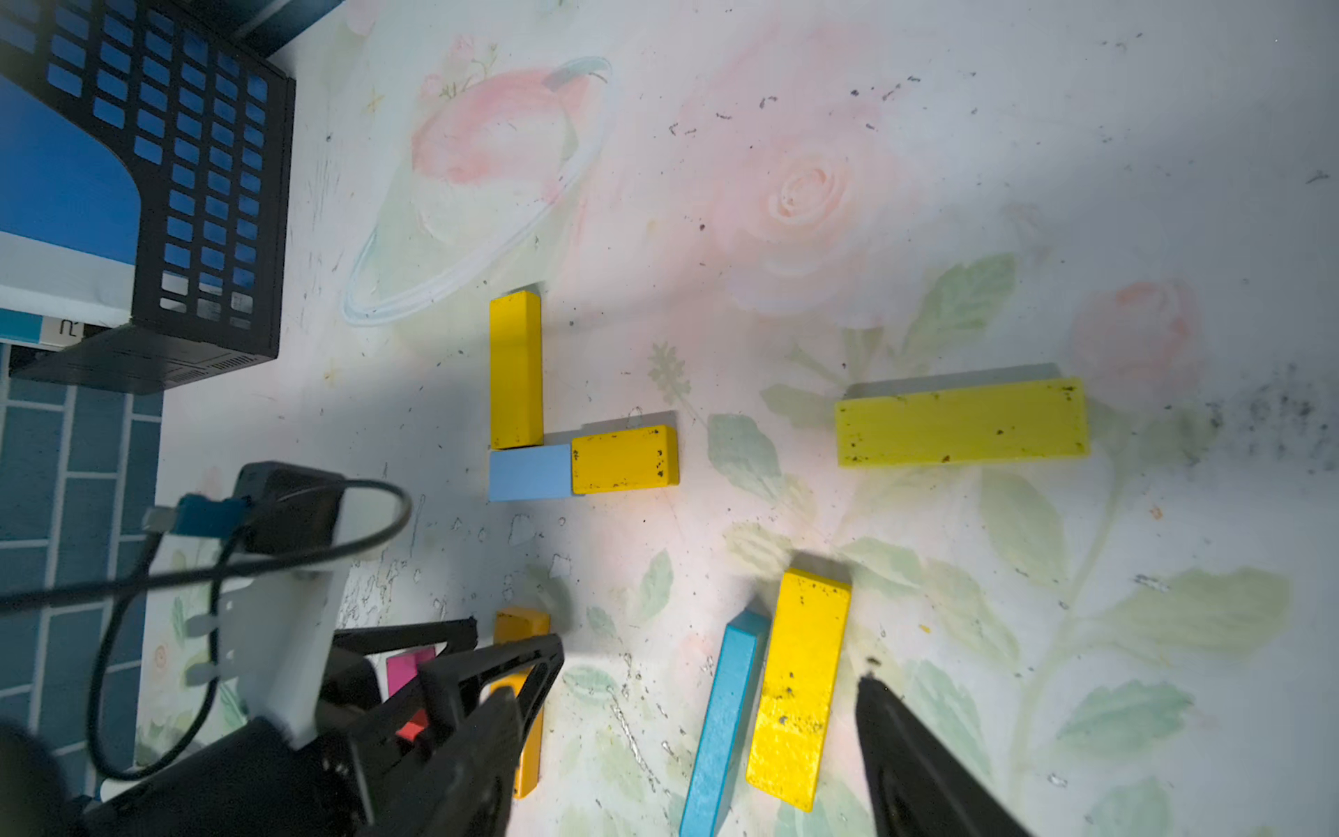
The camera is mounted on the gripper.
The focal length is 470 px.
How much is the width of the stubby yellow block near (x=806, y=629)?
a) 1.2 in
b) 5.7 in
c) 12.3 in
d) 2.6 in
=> a
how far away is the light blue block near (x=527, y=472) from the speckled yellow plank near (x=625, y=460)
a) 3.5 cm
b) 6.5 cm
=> b
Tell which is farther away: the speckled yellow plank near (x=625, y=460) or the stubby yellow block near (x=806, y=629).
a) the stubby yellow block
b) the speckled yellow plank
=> b
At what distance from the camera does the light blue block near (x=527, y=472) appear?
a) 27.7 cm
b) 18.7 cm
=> a
